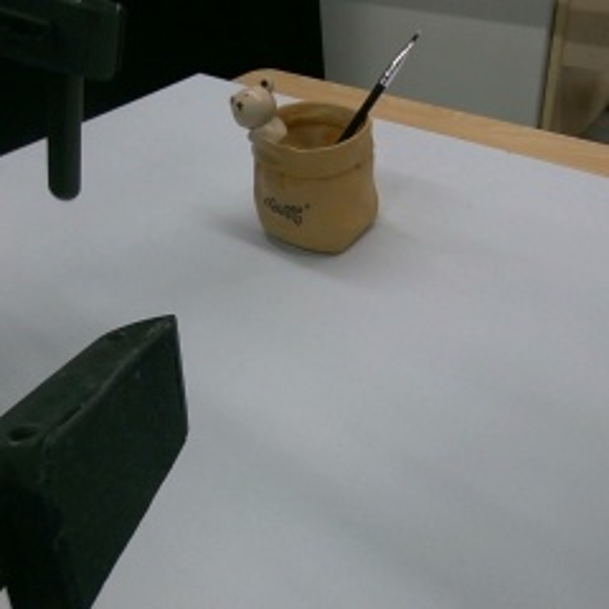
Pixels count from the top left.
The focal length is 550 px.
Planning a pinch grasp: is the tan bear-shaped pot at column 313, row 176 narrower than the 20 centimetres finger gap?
yes

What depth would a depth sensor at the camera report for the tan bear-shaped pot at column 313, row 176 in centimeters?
Roughly 33.2 centimetres.

